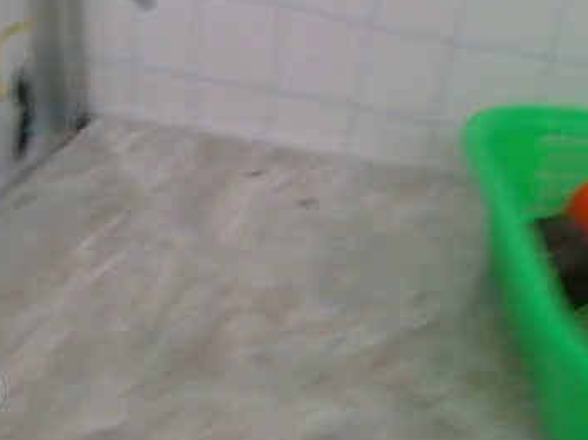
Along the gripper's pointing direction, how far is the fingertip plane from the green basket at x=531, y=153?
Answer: Still 316 millimeters.
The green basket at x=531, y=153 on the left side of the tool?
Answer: no
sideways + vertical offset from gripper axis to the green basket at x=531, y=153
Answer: It's 150 millimeters right and 143 millimeters down in the gripper's frame.
